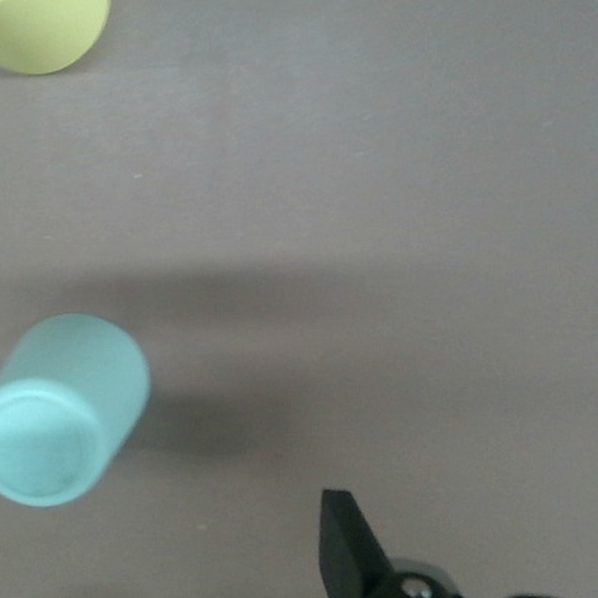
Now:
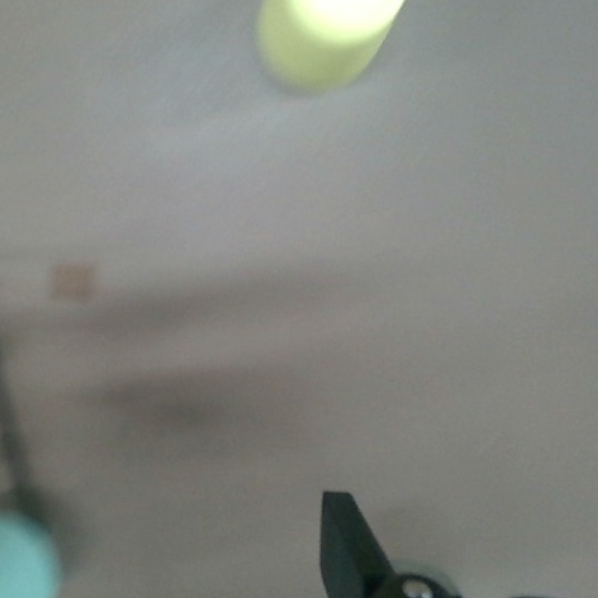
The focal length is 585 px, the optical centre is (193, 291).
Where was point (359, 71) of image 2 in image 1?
[71, 54]
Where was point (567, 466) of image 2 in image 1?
[294, 562]
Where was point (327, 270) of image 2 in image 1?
[24, 294]
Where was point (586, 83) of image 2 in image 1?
[350, 111]
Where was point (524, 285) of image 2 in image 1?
[259, 344]
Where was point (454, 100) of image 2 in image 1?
[190, 108]
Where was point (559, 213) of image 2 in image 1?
[307, 263]
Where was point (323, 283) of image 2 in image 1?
[18, 309]
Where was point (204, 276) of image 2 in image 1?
out of view
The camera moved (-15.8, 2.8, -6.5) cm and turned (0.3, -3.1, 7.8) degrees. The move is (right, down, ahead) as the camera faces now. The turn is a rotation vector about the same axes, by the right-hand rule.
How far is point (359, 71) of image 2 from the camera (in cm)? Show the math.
Match in image 1: (71, 54)
Lens distortion: small
With the camera's turn undone = (71, 54) rotated by (-0.3, 3.1, -7.8) degrees = (74, 77)
Parallax in x = 74 − 359 = -285 px
Pixels from centre = 74 − 193 = -119 px
Depth = (focal length × move right − pixels from centre × move ahead) / parallax = (585 × (-15.8) − (-119) × (-6.5)) / (-285) = (-9243 − 773.5) / (-285) = -10016.5 / (-285) = 35.1 cm
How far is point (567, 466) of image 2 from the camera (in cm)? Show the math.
Match in image 1: (294, 562)
Lens distortion: small
With the camera's turn undone = (294, 562) rotated by (-0.3, 3.1, -7.8) degrees = (364, 551)
Parallax in x = 364 − 567 = -203 px
Pixels from centre = 364 − 193 = 171 px
Depth = (focal length × move right − pixels from centre × move ahead) / parallax = (585 × (-15.8) − 171 × (-6.5)) / (-203) = (-9243 − (-1111.5)) / (-203) = -8131.5 / (-203) = 40.1 cm
